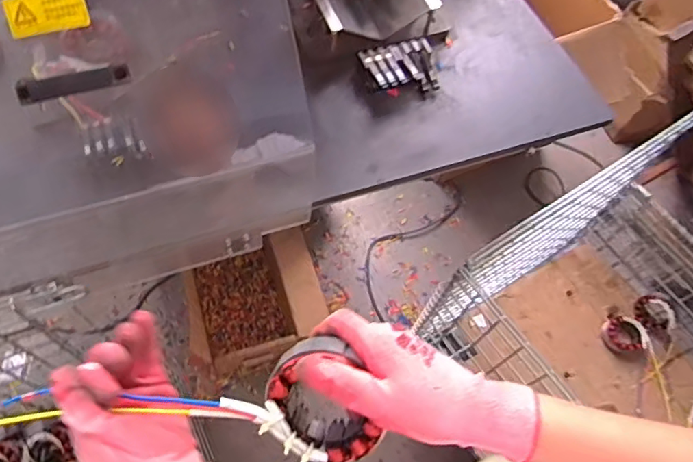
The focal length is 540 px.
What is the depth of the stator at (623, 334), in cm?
126.2
